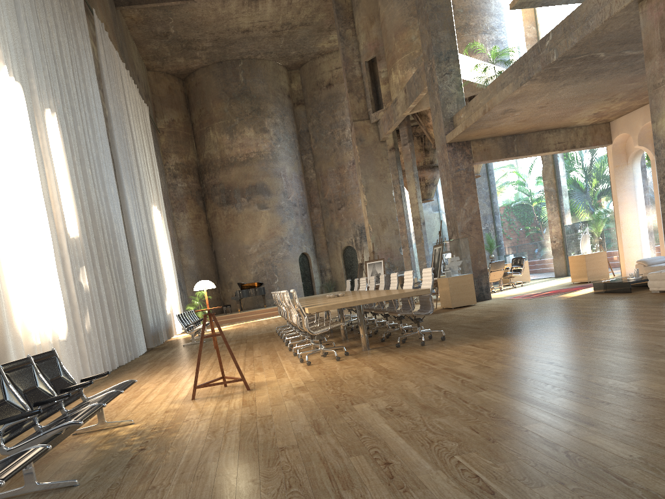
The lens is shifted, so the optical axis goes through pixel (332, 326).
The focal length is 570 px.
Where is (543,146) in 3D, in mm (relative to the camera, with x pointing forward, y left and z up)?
(13930, -5160, 4396)

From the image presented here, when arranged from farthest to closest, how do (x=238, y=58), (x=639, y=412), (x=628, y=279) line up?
1. (x=238, y=58)
2. (x=628, y=279)
3. (x=639, y=412)

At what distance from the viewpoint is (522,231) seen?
3737 cm

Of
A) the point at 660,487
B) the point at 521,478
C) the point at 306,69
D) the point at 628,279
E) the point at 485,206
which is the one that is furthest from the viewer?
the point at 306,69

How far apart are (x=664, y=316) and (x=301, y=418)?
16.3ft

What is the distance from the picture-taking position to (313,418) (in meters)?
4.51

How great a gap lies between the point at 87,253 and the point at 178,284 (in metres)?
13.9

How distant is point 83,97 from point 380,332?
769cm

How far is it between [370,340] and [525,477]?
22.0 feet

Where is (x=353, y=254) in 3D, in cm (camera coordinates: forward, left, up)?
(2770, -102, 351)

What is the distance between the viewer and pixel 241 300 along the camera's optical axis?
26824mm

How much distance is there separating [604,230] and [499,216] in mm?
6887

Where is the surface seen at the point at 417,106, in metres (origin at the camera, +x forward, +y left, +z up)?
(17.12, -2.54, 6.61)

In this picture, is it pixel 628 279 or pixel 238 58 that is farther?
pixel 238 58

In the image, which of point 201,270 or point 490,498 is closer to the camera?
point 490,498

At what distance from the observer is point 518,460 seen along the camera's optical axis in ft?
9.51

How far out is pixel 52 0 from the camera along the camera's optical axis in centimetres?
1039

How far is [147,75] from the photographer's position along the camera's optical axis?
25.0m

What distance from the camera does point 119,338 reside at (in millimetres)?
10935

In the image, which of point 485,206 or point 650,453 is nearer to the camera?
point 650,453

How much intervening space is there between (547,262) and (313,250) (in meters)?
16.1

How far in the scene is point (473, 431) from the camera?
138 inches

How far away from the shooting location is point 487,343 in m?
7.01
